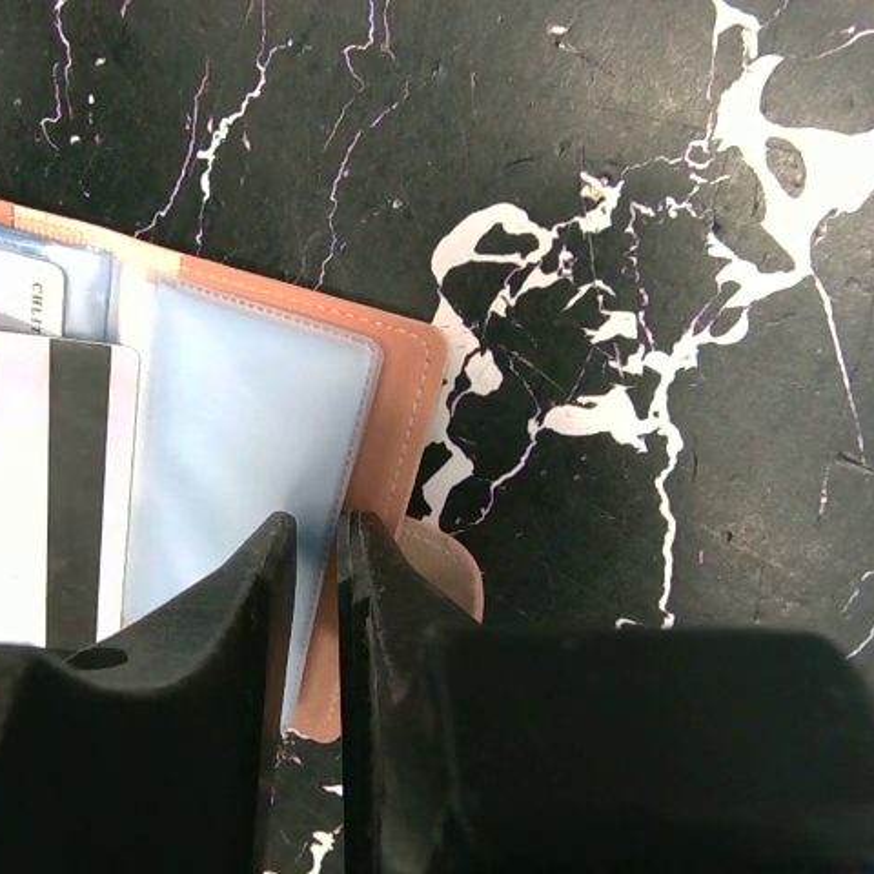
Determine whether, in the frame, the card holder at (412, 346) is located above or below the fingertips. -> Above.
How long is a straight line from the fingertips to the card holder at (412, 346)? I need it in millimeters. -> 42 mm.
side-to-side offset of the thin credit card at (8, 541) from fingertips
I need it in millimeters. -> Left 76 mm.
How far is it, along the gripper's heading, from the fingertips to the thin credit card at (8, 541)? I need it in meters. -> 0.012 m.
